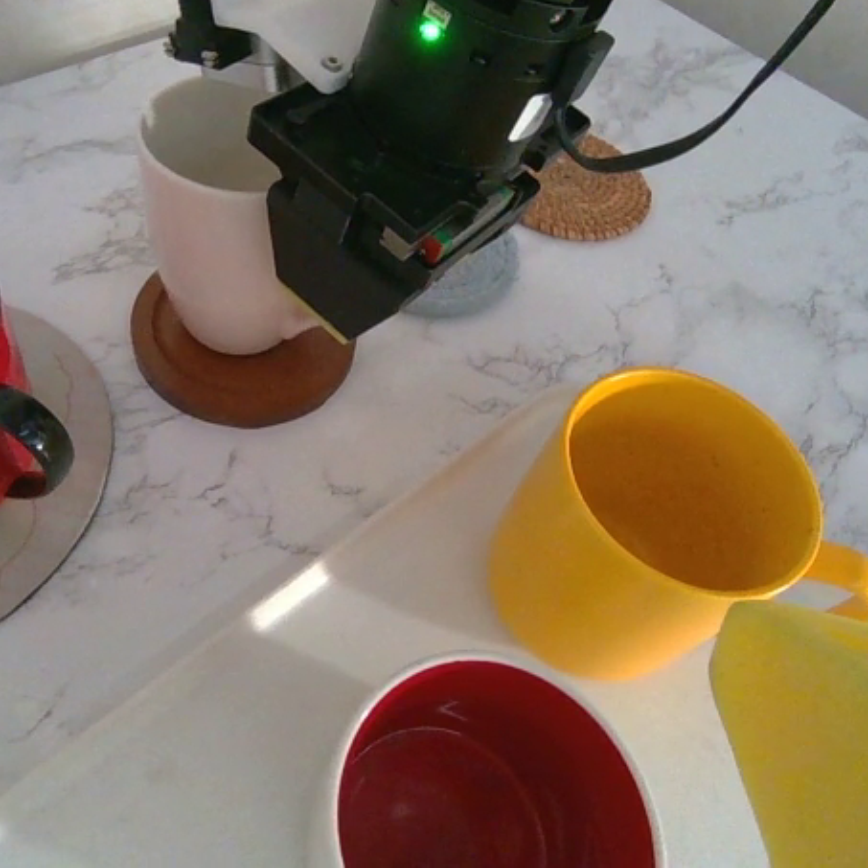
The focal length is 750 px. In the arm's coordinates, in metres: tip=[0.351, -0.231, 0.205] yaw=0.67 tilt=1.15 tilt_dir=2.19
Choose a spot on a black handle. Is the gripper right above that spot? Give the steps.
Black handle: pixel (39, 432)
Where the gripper would land: (276, 831)
Offset right in the image ≈ -0.085 m
Offset up in the image ≈ 0.103 m
Image right, in the arm's axes = (cos(yaw), sin(yaw)) = (cos(0.67), sin(0.67)) = (0.784, 0.621)
Image up, in the arm's axes = (-sin(yaw), cos(yaw)) = (-0.621, 0.784)
Move = offset right × image right + offset up × image up = -0.085 × (0.784, 0.621) + 0.103 × (-0.621, 0.784) = (-0.131, 0.028) m
Goal = tip + move = (0.351, -0.231) + (-0.131, 0.028) = (0.220, -0.203) m
Distance to move = √((-0.131)² + 0.028²) = 0.134 m
Lined up (within 0.02 m)? 0.134 ≥ 0.02, so no
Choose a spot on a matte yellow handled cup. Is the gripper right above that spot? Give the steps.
Matte yellow handled cup: pixel (656, 514)
Where the gripper would land: (276, 831)
Offset right in the image ≈ 0.144 m
Offset up in the image ≈ 0.109 m
Image right, in the arm's axes = (cos(yaw), sin(yaw)) = (cos(0.67), sin(0.67)) = (0.784, 0.621)
Image up, in the arm's axes = (-sin(yaw), cos(yaw)) = (-0.621, 0.784)
Move = offset right × image right + offset up × image up = 0.144 × (0.784, 0.621) + 0.109 × (-0.621, 0.784) = (0.045, 0.175) m
Goal = tip + move = (0.351, -0.231) + (0.045, 0.175) = (0.396, -0.056) m
Distance to move = √(0.045² + 0.175²) = 0.181 m
Lined up (within 0.02 m)? 0.181 ≥ 0.02, so no
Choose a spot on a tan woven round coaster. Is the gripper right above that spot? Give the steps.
Tan woven round coaster: pixel (591, 196)
Where the gripper would land: (276, 831)
Offset right in the image ≈ 0.173 m
Offset up in the image ≈ 0.340 m
Image right, in the arm's axes = (cos(yaw), sin(yaw)) = (cos(0.67), sin(0.67)) = (0.784, 0.621)
Image up, in the arm's axes = (-sin(yaw), cos(yaw)) = (-0.621, 0.784)
Move = offset right × image right + offset up × image up = 0.173 × (0.784, 0.621) + 0.340 × (-0.621, 0.784) = (-0.076, 0.374) m
Goal = tip + move = (0.351, -0.231) + (-0.076, 0.374) = (0.275, 0.143) m
Distance to move = √((-0.076)² + 0.374²) = 0.382 m
Lined up (within 0.02 m)? 0.382 ≥ 0.02, so no
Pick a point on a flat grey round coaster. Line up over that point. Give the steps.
Flat grey round coaster: pixel (479, 286)
Where the gripper would land: (276, 831)
Offset right in the image ≈ 0.094 m
Offset up in the image ≈ 0.254 m
Image right, in the arm's axes = (cos(yaw), sin(yaw)) = (cos(0.67), sin(0.67)) = (0.784, 0.621)
Image up, in the arm's axes = (-sin(yaw), cos(yaw)) = (-0.621, 0.784)
Move = offset right × image right + offset up × image up = 0.094 × (0.784, 0.621) + 0.254 × (-0.621, 0.784) = (-0.084, 0.258) m
Goal = tip + move = (0.351, -0.231) + (-0.084, 0.258) = (0.267, 0.027) m
Distance to move = √((-0.084)² + 0.258²) = 0.271 m
Already lined up (within 0.02 m)? 0.271 ≥ 0.02, so no
